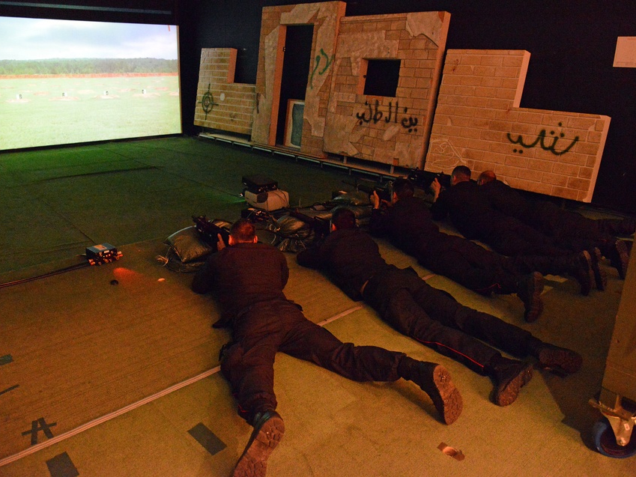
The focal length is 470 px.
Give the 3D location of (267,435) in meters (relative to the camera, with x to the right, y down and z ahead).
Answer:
(-0.24, 0.92, 2.20)

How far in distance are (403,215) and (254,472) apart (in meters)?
3.32

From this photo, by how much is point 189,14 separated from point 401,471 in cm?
1293

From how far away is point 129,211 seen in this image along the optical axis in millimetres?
6240

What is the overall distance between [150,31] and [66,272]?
31.4 feet

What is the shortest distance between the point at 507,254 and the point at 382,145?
14.0 ft

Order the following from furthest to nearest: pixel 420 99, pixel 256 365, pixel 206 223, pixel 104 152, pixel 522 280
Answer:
pixel 104 152, pixel 420 99, pixel 206 223, pixel 522 280, pixel 256 365

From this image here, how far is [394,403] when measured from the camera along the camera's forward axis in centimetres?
285

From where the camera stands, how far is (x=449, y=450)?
2496 mm

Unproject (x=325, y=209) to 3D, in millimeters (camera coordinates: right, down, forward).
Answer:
(91, -355, 5758)

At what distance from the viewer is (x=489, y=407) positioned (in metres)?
2.87

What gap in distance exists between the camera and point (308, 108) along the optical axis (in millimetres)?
9890

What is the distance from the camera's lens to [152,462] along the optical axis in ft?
7.68

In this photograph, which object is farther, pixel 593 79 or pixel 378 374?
pixel 593 79

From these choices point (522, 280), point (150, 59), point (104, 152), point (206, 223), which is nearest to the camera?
point (522, 280)

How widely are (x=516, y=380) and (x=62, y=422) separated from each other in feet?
8.64

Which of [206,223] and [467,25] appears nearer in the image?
[206,223]

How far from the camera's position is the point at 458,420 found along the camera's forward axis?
2.74 metres

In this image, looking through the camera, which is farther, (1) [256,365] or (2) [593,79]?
(2) [593,79]

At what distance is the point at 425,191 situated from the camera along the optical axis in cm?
710

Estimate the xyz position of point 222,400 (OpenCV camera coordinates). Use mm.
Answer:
(-569, 968, 2827)

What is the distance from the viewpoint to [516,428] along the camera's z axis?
270 cm

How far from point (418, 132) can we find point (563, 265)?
183 inches
